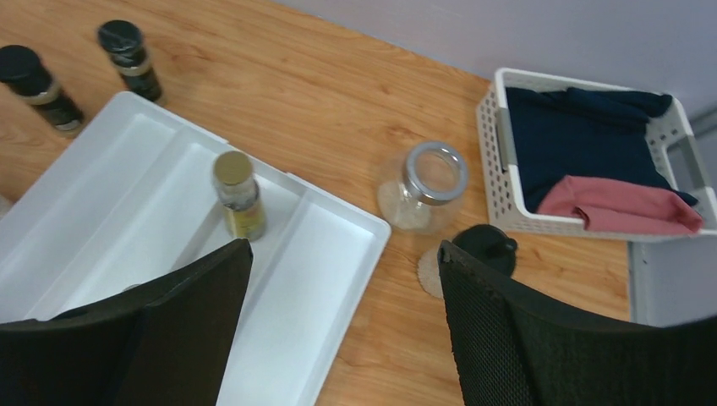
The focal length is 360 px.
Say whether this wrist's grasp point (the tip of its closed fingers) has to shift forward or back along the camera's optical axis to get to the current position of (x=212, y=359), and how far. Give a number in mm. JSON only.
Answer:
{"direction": "back", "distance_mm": 36}

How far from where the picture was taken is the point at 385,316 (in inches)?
16.44

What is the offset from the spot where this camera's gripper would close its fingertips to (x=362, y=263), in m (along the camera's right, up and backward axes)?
(0.014, -0.054, -0.281)

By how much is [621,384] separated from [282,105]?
1.588 feet

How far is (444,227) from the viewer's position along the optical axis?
461 mm

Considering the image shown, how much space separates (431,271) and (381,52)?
1.123 ft

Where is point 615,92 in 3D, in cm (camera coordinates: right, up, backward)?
(36.4, 15.1, -50.2)

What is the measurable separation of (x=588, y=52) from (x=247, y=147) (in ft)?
1.559

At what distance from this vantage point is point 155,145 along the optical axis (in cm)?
43.2

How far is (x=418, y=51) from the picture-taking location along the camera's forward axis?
56.2 cm

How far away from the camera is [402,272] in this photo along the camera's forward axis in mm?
440

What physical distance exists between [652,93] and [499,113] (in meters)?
0.265

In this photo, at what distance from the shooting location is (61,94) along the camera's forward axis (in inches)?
14.51

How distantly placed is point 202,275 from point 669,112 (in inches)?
26.19

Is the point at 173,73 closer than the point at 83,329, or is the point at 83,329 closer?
the point at 83,329

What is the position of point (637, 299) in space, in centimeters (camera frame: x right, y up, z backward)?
(40.0, -14.1, -51.1)

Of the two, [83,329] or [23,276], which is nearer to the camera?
[83,329]

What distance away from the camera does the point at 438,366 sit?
0.410 m

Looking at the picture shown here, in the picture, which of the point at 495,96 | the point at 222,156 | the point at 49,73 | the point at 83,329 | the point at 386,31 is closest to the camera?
the point at 83,329

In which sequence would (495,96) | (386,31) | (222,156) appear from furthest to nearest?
(386,31)
(495,96)
(222,156)

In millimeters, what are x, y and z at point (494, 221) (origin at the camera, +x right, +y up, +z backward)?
(182, -27, -475)

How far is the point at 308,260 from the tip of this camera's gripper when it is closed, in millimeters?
279

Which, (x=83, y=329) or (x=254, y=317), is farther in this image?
(x=254, y=317)

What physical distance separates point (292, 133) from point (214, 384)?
0.391 m

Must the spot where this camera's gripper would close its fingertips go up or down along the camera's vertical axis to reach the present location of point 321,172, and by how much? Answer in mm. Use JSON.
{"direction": "up", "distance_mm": 55}

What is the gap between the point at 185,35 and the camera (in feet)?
1.623

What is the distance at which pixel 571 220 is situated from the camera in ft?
1.356
